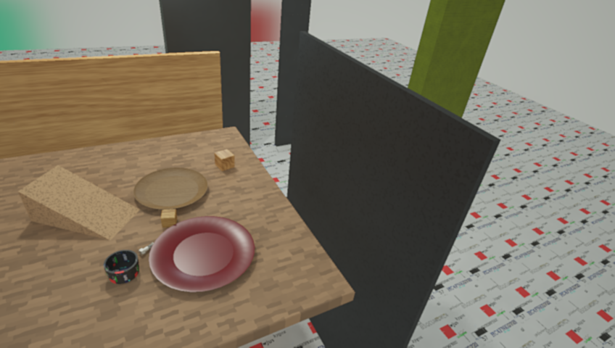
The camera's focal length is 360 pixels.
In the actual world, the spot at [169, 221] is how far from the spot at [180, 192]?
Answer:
Approximately 13.1 cm.
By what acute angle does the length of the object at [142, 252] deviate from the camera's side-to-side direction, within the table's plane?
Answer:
Approximately 58 degrees.
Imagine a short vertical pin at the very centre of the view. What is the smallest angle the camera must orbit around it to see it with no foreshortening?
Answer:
Approximately 34 degrees.
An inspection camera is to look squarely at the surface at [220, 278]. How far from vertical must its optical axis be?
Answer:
Approximately 12 degrees.
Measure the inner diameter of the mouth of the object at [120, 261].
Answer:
Approximately 5.5 cm.
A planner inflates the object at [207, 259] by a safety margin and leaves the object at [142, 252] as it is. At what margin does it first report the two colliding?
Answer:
Approximately 0.5 cm.
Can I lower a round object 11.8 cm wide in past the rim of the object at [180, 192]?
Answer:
Yes.
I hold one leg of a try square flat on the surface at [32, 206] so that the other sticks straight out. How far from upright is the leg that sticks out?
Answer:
Approximately 90 degrees.
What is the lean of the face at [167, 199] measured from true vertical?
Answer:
Approximately 90 degrees.
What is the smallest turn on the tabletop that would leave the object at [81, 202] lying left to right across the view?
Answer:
Approximately 12 degrees.
